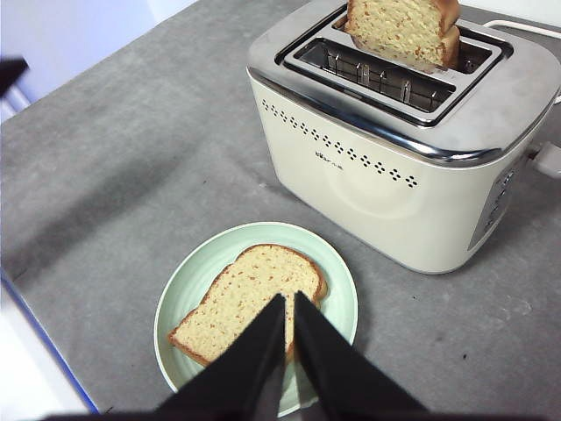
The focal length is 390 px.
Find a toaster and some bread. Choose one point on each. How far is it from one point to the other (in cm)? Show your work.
Toaster: at (408, 153), depth ≈ 27.8 cm
Bread: at (414, 32), depth ≈ 33.0 cm
Offset in the image plane ≈ 11.0 cm
Depth offset = 33.0 − 27.8 = 5.2 cm
Straight-line distance = √(offset in the image plane² + depth offset²) = √(11.0² + 5.2²) = 12.2 cm
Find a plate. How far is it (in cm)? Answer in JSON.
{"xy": [188, 285], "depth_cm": 42.0}
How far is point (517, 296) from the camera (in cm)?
37.7
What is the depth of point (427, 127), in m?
0.28
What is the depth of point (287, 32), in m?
0.38
